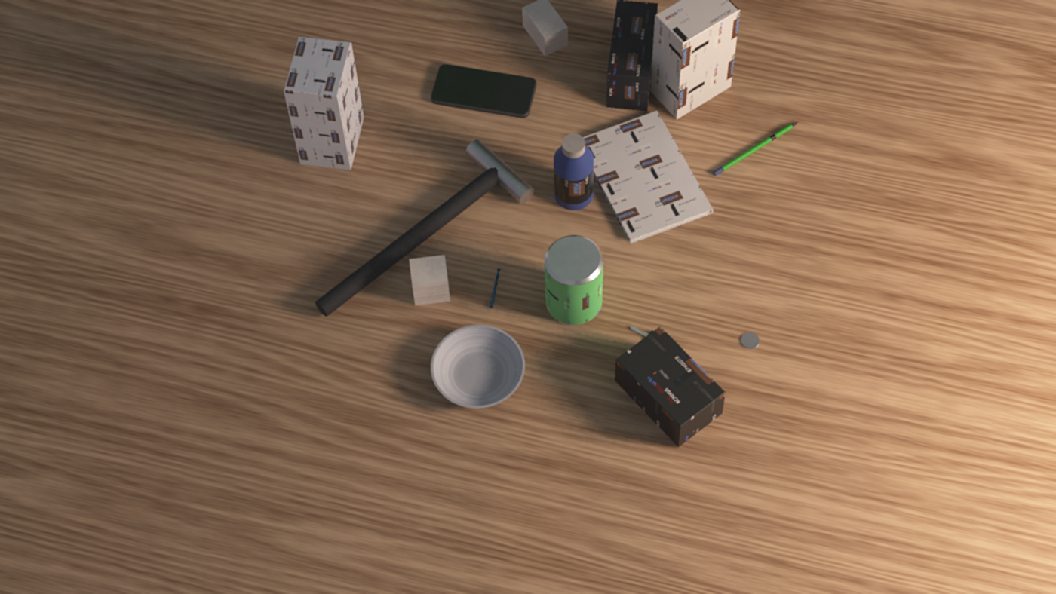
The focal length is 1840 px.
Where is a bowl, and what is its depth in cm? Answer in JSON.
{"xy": [477, 366], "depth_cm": 235.8}
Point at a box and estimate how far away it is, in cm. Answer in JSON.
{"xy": [631, 56], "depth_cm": 251.1}
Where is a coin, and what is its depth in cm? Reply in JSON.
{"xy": [750, 341], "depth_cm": 237.1}
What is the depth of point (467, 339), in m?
2.368
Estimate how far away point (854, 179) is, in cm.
249.5
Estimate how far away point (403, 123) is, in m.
2.558
